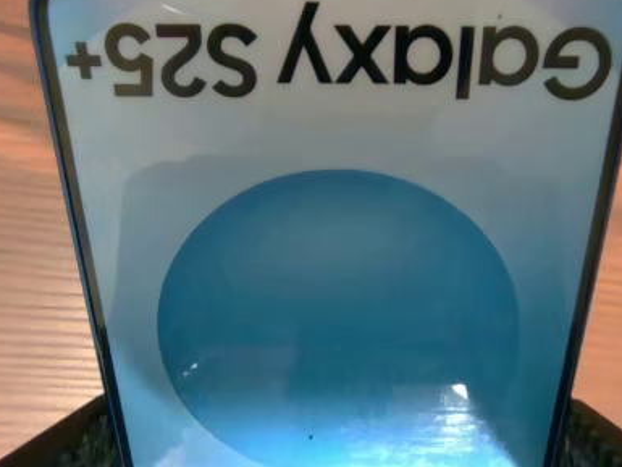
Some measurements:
[request] What's the distance to the spot at pixel x=238, y=230 from the camera position?
[reply] That's 74 mm.
[request] how far away is the spot at pixel x=238, y=230 from the spot at pixel x=582, y=147
[reply] It comes to 48 mm.
[request] What depth does the camera see the spot at pixel x=239, y=343 at?
[reply] The camera is 81 mm from the spot at pixel x=239, y=343.
[request] How far apart, point to point, are the spot at pixel x=395, y=438 and the spot at pixel x=323, y=249?
[reply] Estimated: 36 mm.
[request] What's the depth of the spot at pixel x=168, y=307 in this frame?
[reply] 79 mm from the camera.
